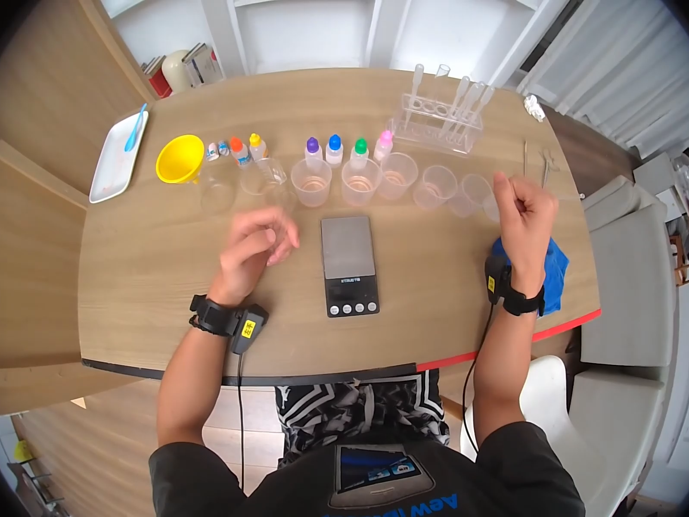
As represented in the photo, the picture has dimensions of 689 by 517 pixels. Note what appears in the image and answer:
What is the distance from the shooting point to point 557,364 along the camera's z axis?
62.8 cm

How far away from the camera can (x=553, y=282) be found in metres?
0.36

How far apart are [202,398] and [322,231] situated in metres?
0.28

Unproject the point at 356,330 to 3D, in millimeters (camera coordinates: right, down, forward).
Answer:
(16, 99, 356)

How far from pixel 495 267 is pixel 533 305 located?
0.246 feet

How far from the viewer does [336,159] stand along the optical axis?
0.38 m

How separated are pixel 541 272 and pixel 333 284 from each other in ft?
0.88

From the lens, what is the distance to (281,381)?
340 mm

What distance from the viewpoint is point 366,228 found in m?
0.37

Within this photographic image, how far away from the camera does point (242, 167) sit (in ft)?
1.30

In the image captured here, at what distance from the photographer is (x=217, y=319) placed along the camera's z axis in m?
0.29

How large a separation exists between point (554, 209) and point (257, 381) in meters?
0.43

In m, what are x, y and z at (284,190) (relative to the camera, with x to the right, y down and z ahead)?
(-0.092, -0.104, 0.393)

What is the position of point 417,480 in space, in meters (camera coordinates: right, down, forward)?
(0.088, 0.271, 0.231)

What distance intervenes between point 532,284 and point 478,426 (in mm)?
241

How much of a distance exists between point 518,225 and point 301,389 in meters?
0.45

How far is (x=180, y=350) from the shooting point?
0.912 ft

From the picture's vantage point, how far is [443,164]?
1.475ft
